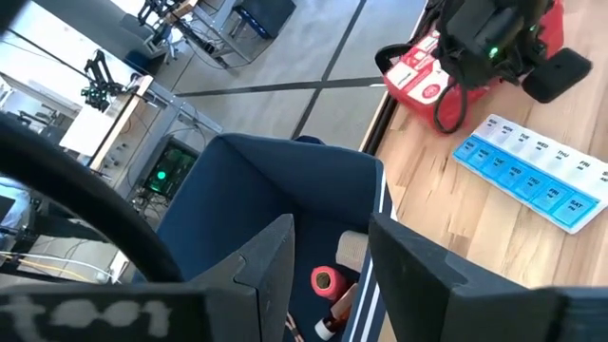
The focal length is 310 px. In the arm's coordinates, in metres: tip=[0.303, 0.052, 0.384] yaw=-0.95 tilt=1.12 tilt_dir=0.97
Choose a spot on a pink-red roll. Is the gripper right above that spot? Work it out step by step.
Pink-red roll: pixel (325, 281)
Spot straight below the gripper: below the image
Gap right in the image ≈ -0.221 m
Gap up in the image ≈ 0.117 m
Image right, in the arm's axes = (cos(yaw), sin(yaw)) = (cos(-0.95), sin(-0.95)) = (0.582, -0.813)
Image up, in the arm's axes = (-sin(yaw), cos(yaw)) = (0.813, 0.582)
Move = gap right · image right + gap up · image up = -0.221 · (0.582, -0.813) + 0.117 · (0.813, 0.582) = (-0.034, 0.248) m
Goal = tip + move = (0.303, 0.052) + (-0.034, 0.248) = (0.269, 0.300) m
Length of the move = √((-0.034)² + 0.248²) = 0.250 m
Lined up (within 0.02 m)? 0.250 ≥ 0.02, so no
